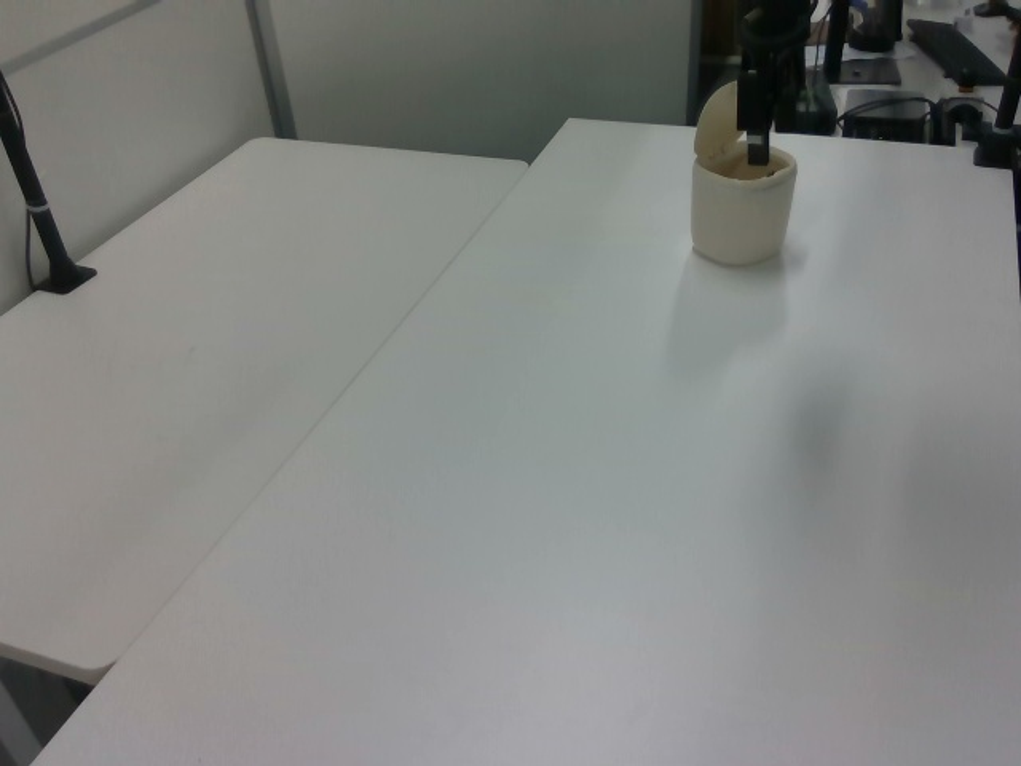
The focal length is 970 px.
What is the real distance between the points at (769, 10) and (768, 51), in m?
0.040
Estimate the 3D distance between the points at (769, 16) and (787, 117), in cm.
15.4
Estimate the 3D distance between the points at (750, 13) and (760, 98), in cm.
8.3
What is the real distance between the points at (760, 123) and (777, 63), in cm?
7.0
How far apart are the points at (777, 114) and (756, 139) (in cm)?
9.4
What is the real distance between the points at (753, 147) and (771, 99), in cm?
5.0
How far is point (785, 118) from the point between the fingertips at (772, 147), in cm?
4.6
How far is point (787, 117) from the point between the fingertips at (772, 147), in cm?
4.7
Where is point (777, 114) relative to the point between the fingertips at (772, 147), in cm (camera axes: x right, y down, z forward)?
1.1, -4.3, 2.2
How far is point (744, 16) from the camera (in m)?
0.970
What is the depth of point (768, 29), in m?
0.962
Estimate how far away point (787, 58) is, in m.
1.017
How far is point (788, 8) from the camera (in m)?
0.949
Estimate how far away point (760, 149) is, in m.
1.013
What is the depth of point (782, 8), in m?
0.948
